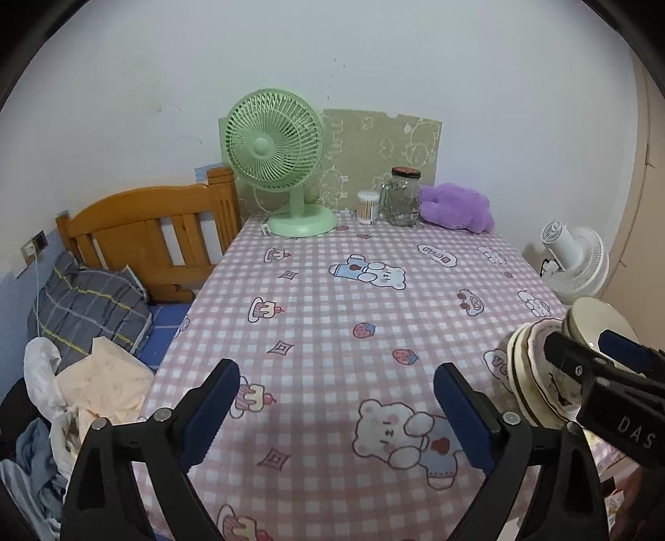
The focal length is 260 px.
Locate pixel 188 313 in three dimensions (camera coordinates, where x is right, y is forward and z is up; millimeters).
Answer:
(-229, 352, -36)

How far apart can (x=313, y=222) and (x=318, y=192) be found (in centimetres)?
15.2

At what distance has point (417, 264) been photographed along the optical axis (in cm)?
47.2

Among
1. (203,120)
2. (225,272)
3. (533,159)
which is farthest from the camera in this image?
(533,159)

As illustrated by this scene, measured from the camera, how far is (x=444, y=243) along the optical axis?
1.805 ft

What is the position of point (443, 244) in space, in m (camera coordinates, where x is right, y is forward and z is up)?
(0.248, 0.542, 0.106)

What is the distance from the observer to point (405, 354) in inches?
12.04

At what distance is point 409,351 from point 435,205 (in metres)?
0.45

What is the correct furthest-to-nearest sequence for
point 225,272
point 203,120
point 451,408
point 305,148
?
point 203,120 > point 225,272 > point 305,148 > point 451,408

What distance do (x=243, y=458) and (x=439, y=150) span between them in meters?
0.76

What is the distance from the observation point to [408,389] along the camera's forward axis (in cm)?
26.6

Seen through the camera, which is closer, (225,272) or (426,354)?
(426,354)

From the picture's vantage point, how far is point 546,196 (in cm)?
62.1

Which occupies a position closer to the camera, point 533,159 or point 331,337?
point 331,337

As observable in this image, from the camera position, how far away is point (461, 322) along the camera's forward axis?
1.144ft

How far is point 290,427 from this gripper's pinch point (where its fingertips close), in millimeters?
151

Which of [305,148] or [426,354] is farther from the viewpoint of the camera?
[305,148]

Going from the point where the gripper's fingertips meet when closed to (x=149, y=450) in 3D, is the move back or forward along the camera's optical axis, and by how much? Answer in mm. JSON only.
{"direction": "back", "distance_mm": 82}

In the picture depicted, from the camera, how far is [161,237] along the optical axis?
0.71 metres

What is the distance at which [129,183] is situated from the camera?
23.05 inches

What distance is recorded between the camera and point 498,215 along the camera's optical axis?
685 mm

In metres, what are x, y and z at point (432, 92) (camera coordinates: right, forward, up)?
(0.250, 0.477, 0.510)

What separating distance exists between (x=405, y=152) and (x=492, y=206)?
13.21 inches

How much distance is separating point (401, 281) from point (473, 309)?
0.439 feet

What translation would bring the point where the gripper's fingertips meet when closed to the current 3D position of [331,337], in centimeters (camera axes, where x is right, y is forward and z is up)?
(-0.5, 19.8, -2.6)

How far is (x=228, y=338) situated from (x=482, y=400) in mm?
314

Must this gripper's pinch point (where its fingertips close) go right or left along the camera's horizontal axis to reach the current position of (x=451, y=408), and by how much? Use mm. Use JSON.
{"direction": "right", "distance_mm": 49}
